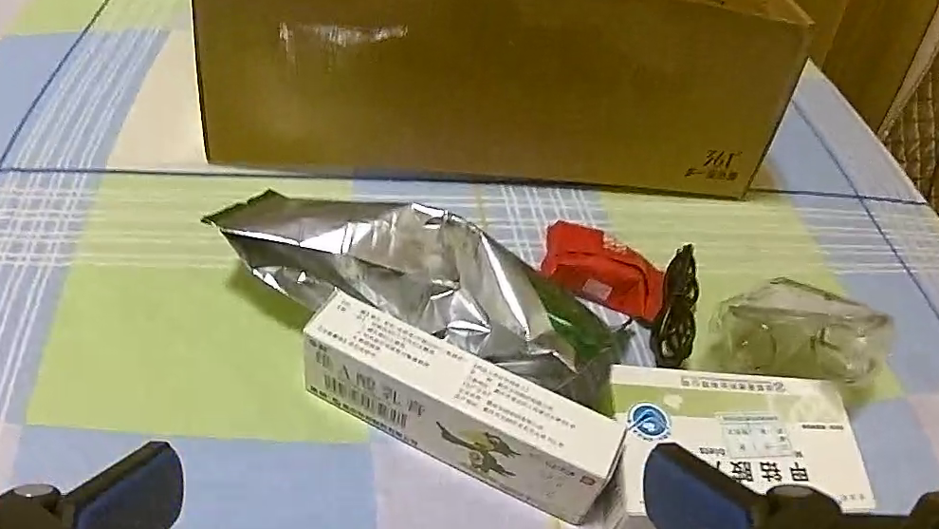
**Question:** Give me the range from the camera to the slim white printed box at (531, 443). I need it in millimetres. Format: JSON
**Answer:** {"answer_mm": 244}

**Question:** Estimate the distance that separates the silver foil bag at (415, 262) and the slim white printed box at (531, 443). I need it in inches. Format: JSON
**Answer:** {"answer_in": 3.8}

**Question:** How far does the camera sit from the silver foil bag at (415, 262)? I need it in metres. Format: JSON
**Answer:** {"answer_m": 0.304}

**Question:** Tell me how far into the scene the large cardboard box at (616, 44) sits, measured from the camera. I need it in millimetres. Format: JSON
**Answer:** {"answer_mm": 343}

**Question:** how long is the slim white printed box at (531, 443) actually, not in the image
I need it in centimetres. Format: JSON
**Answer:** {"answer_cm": 12.6}

